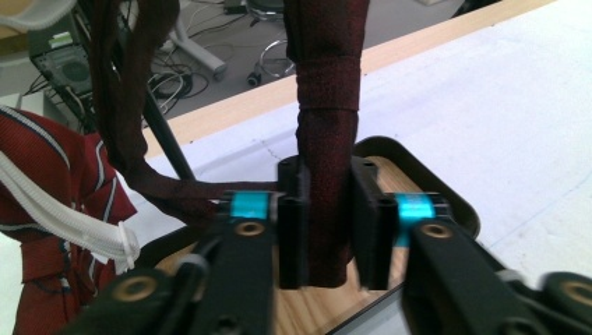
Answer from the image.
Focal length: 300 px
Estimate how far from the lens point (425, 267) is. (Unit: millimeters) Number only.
63
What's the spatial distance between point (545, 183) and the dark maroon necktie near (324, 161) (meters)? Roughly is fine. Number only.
0.23
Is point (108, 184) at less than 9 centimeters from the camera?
nope
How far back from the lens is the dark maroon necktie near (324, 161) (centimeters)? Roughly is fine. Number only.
9
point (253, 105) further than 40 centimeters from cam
nope
